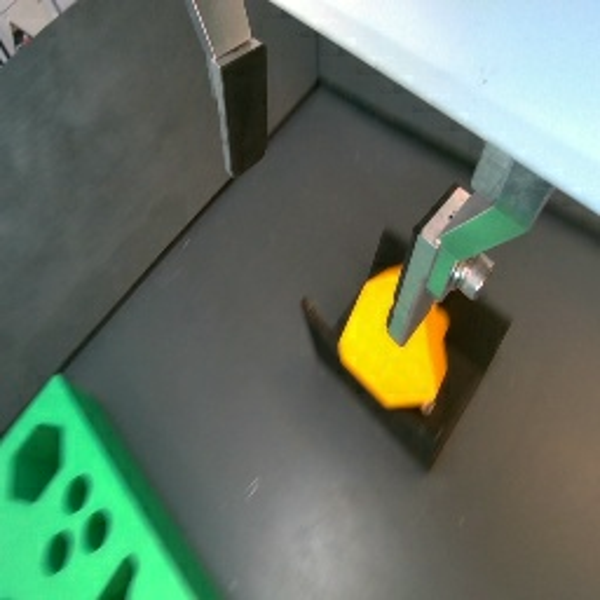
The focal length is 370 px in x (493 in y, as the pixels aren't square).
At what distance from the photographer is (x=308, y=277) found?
38.0 centimetres

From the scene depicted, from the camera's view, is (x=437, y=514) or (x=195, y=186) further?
(x=195, y=186)

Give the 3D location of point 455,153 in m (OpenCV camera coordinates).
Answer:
(0.174, -0.119, 0.389)

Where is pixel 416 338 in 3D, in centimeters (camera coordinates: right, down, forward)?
(7.5, 1.7, 22.4)

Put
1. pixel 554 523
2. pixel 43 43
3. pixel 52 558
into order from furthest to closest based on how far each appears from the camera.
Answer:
pixel 43 43
pixel 52 558
pixel 554 523

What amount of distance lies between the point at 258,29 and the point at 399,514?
434mm

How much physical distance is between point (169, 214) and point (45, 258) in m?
0.13

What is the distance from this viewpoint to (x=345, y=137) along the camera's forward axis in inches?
17.61

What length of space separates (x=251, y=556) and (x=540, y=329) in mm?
276

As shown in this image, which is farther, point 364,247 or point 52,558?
point 364,247

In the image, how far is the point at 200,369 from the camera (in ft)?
1.20

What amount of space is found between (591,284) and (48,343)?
0.53 metres

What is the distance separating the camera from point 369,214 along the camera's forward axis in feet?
1.29

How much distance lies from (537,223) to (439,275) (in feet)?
1.00

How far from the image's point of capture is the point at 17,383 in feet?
1.26

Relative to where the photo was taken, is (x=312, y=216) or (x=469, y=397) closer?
(x=469, y=397)

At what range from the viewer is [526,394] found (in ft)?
0.95

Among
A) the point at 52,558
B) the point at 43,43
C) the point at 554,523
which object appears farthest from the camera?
the point at 43,43

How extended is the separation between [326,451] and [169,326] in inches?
7.78

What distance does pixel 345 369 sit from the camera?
0.29 m

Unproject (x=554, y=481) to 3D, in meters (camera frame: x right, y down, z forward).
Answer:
(0.188, 0.097, 0.262)

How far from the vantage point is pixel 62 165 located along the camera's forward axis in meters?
0.39

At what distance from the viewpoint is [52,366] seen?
1.300ft
